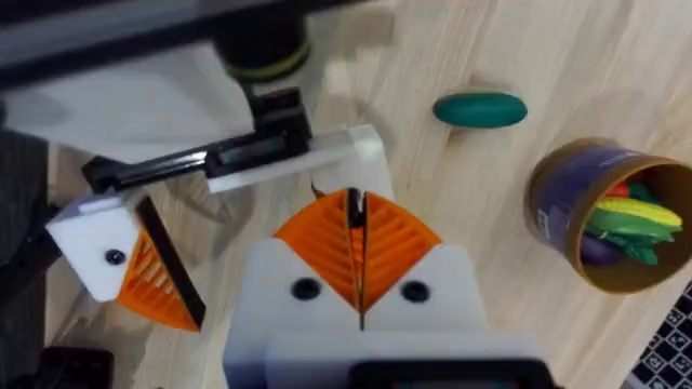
**Question:** How far does the dark green vegetable extend at its longest, in centimeters?
**Answer:** around 8.9 centimetres

**Question:** Which is nearer to the camera, would you say: the white holder located at <348, 152> or the matching holder located at <562, 205>?
**Answer:** the white holder

**Question:** Could you tell me whether the dark green vegetable would fit into a gap 1.9 centimetres wide?
**Answer:** no

**Question:** Now find how far the matching holder located at <562, 205> is from the white holder located at <348, 152>. (Unit: centimeters)
**Answer:** around 27.7 centimetres

